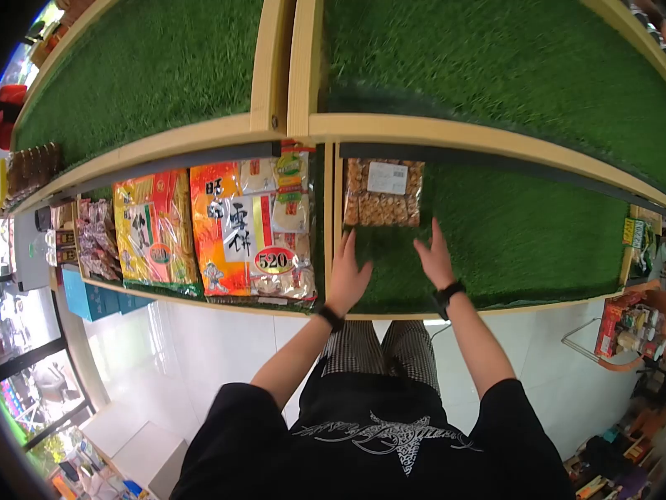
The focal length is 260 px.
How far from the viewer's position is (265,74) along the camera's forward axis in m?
0.15

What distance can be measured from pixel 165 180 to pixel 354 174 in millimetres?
526

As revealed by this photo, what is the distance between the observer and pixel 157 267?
64.8 cm

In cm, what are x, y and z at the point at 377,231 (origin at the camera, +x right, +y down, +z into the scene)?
(10.7, -4.4, 60.6)

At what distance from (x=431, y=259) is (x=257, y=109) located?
41.0 cm

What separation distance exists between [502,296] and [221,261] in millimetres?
764

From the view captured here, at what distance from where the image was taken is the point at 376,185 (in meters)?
0.52

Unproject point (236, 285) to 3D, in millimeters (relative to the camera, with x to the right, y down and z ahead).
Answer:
(-241, 87, 599)

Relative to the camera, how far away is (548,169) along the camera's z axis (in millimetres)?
504

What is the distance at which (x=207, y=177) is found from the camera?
554mm

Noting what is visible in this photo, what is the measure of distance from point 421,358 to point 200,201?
74.9 centimetres

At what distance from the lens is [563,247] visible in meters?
0.55

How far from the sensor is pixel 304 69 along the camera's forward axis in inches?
5.95

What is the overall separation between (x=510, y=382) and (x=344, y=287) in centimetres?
31.5

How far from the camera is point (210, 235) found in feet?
1.91

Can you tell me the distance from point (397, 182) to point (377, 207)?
6.8cm

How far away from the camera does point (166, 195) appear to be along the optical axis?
59.2 cm

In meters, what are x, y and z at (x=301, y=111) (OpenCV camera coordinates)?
(-0.024, -0.098, 0.162)
